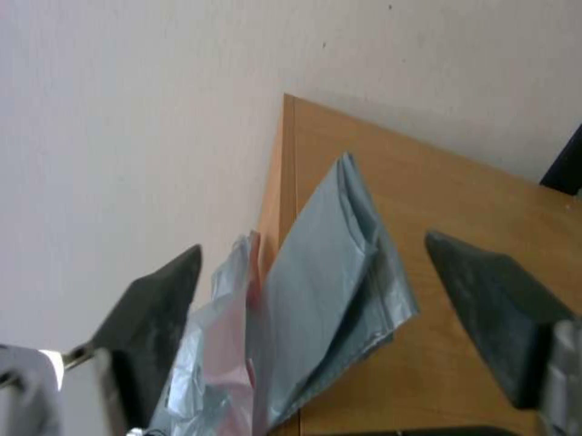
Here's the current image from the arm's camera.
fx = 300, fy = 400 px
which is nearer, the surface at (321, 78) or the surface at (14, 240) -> surface at (321, 78)
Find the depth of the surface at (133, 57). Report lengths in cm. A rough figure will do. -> 33
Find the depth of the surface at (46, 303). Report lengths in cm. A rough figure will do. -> 52
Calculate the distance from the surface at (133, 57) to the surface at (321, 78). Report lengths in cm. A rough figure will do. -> 21
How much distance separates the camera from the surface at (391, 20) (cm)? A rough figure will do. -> 32
